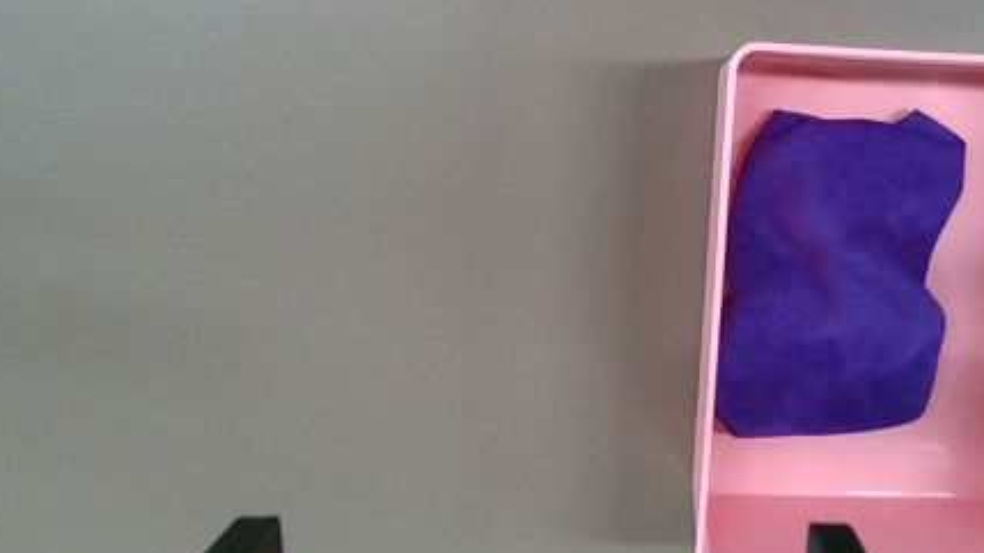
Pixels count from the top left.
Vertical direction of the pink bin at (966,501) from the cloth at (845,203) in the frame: down
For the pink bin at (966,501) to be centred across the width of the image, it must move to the left.
